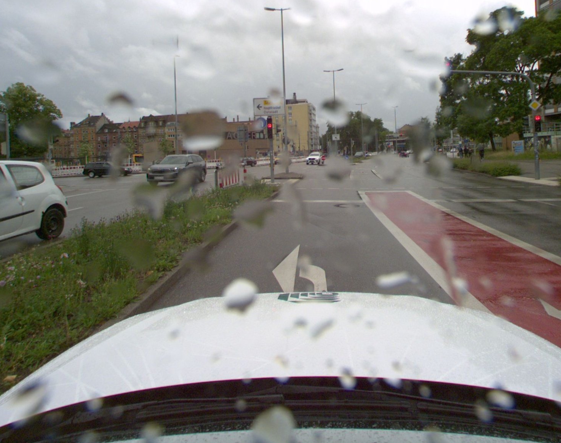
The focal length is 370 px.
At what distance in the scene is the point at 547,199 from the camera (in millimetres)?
10816

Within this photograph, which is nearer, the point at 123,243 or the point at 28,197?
the point at 123,243

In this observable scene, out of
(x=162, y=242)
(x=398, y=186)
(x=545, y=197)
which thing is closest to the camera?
(x=162, y=242)

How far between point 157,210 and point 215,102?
38.8 ft

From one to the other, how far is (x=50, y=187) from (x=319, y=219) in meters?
5.34

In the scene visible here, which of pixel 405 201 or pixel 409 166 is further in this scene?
pixel 409 166

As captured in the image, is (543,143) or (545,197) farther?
(543,143)

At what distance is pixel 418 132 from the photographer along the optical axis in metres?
54.4

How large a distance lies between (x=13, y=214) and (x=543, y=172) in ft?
77.9

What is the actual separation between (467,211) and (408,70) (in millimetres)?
10881

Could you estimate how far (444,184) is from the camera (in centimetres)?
1658

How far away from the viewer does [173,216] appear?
7777 millimetres

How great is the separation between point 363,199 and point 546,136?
1377 inches

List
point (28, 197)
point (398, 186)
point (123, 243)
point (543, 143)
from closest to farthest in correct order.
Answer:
point (123, 243) < point (28, 197) < point (398, 186) < point (543, 143)

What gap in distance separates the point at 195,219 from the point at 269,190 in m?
6.72

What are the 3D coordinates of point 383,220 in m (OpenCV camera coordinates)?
(2.34, -0.04, 8.29)

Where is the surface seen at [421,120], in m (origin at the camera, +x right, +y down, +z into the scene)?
(22.11, -15.42, 54.73)

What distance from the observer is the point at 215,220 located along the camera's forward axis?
780cm

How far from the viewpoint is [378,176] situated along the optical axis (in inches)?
906

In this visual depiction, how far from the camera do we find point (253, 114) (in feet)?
62.5

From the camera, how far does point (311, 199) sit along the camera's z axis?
12.6 m

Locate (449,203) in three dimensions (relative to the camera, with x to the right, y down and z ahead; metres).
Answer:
(5.01, -0.53, 10.70)

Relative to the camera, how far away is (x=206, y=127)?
66.0 m
